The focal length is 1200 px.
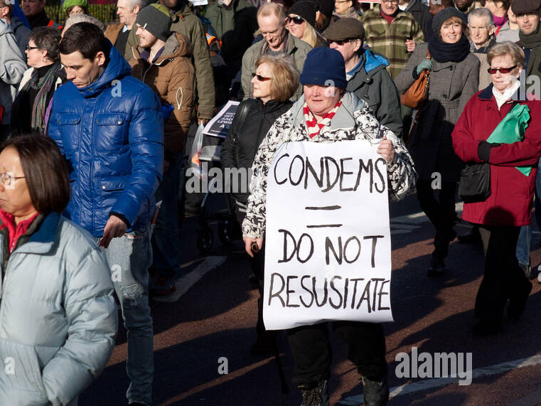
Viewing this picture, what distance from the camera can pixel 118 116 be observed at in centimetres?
597

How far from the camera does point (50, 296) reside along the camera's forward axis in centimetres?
399

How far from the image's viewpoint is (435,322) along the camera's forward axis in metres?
8.32

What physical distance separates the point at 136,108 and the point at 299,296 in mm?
1246

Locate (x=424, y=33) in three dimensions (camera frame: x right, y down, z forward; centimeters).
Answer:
(199, -220, 1570)

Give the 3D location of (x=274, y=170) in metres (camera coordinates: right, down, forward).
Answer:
(0.02, -0.16, 5.98)

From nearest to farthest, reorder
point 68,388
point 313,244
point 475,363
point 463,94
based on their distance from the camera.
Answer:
1. point 68,388
2. point 313,244
3. point 475,363
4. point 463,94

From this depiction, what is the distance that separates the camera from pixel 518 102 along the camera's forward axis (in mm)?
8061

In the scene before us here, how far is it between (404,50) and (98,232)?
24.5ft

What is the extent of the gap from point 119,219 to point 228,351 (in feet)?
7.09

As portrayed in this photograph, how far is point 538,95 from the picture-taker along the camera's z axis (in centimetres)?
964

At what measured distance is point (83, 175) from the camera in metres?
6.00

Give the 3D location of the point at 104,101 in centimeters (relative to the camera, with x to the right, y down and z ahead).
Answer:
(-83, -51, 600)

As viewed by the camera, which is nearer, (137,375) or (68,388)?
(68,388)

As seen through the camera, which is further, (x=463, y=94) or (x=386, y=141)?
(x=463, y=94)

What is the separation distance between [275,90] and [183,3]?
5674 millimetres

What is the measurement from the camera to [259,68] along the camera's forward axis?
7202mm

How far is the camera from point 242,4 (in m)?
15.8

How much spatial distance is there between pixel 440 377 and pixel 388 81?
106 inches

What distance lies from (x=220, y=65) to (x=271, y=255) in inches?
288

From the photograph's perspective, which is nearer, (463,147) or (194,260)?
(463,147)

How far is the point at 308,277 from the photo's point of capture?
19.7ft

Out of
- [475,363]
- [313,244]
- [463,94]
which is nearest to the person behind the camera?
[313,244]
